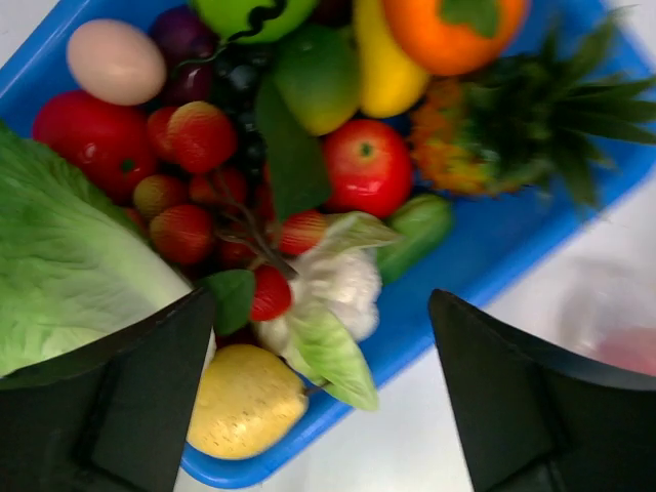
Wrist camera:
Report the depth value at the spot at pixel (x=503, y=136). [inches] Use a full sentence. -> The depth of the spot at pixel (x=503, y=136) is 9 in.
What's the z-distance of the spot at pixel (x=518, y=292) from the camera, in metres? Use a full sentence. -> Measured from the camera, the spot at pixel (x=518, y=292) is 0.37 m away.
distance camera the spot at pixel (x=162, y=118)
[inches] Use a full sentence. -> From the lens, the spot at pixel (x=162, y=118) is about 10 in away.
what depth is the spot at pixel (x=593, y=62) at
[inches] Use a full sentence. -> Measured from the camera, the spot at pixel (x=593, y=62) is 7 in away.
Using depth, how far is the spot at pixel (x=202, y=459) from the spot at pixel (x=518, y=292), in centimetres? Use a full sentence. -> The Euclidean distance from the spot at pixel (x=202, y=459) to the spot at pixel (x=518, y=292) measures 30 cm.
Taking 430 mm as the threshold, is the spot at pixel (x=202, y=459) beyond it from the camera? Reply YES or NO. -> NO.
